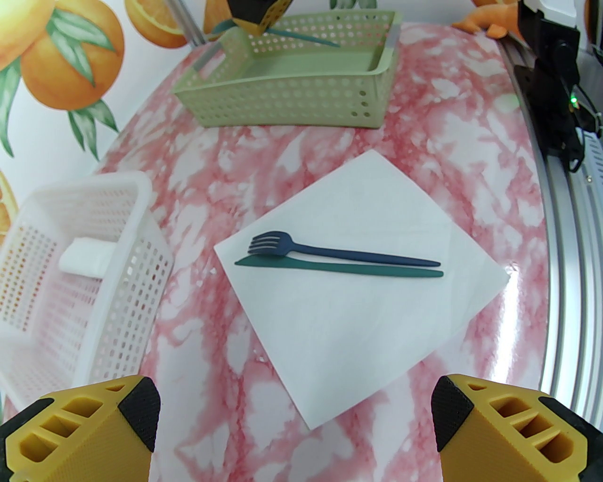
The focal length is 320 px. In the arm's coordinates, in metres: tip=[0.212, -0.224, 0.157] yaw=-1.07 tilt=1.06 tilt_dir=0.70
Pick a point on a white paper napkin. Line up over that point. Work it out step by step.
White paper napkin: at (338, 337)
Going straight down, the gripper lands at: (346, 402)
Offset right in the picture ≈ -0.003 m
Offset up in the picture ≈ 0.054 m
Picture right, in the arm's axes = (cos(yaw), sin(yaw)) = (cos(-1.07), sin(-1.07)) = (0.480, -0.877)
Picture up, in the arm's axes = (-sin(yaw), cos(yaw)) = (0.877, 0.480)
Move = offset right · picture right + offset up · picture up = -0.003 · (0.480, -0.877) + 0.054 · (0.877, 0.480) = (0.046, 0.029) m
Goal = tip + move = (0.212, -0.224) + (0.046, 0.029) = (0.258, -0.195) m
Distance to move = √(0.046² + 0.029²) = 0.054 m
Already lined up (within 0.02 m)? 0.054 ≥ 0.02, so no
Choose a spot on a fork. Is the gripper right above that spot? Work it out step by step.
Fork: at (273, 243)
Going straight down, the gripper lands at: (346, 402)
Offset right in the picture ≈ -0.051 m
Offset up in the picture ≈ 0.142 m
Picture right, in the arm's axes = (cos(yaw), sin(yaw)) = (cos(-1.07), sin(-1.07)) = (0.480, -0.877)
Picture up, in the arm's axes = (-sin(yaw), cos(yaw)) = (0.877, 0.480)
Move = offset right · picture right + offset up · picture up = -0.051 · (0.480, -0.877) + 0.142 · (0.877, 0.480) = (0.100, 0.113) m
Goal = tip + move = (0.212, -0.224) + (0.100, 0.113) = (0.312, -0.111) m
Distance to move = √(0.100² + 0.113²) = 0.151 m
Lined up (within 0.02 m)? 0.151 ≥ 0.02, so no
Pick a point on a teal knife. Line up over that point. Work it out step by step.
Teal knife: at (256, 260)
Going straight down, the gripper lands at: (346, 402)
Offset right in the picture ≈ -0.073 m
Offset up in the picture ≈ 0.135 m
Picture right, in the arm's axes = (cos(yaw), sin(yaw)) = (cos(-1.07), sin(-1.07)) = (0.480, -0.877)
Picture up, in the arm's axes = (-sin(yaw), cos(yaw)) = (0.877, 0.480)
Move = offset right · picture right + offset up · picture up = -0.073 · (0.480, -0.877) + 0.135 · (0.877, 0.480) = (0.083, 0.129) m
Goal = tip + move = (0.212, -0.224) + (0.083, 0.129) = (0.295, -0.095) m
Distance to move = √(0.083² + 0.129²) = 0.153 m
Already lined up (within 0.02 m)? 0.153 ≥ 0.02, so no
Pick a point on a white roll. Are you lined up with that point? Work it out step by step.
White roll: at (86, 256)
Going straight down, the gripper lands at: (346, 402)
Offset right in the picture ≈ -0.305 m
Offset up in the picture ≈ 0.162 m
Picture right, in the arm's axes = (cos(yaw), sin(yaw)) = (cos(-1.07), sin(-1.07)) = (0.480, -0.877)
Picture up, in the arm's axes = (-sin(yaw), cos(yaw)) = (0.877, 0.480)
Move = offset right · picture right + offset up · picture up = -0.305 · (0.480, -0.877) + 0.162 · (0.877, 0.480) = (-0.004, 0.345) m
Goal = tip + move = (0.212, -0.224) + (-0.004, 0.345) = (0.208, 0.121) m
Distance to move = √((-0.004)² + 0.345²) = 0.345 m
Lined up (within 0.02 m)? 0.345 ≥ 0.02, so no
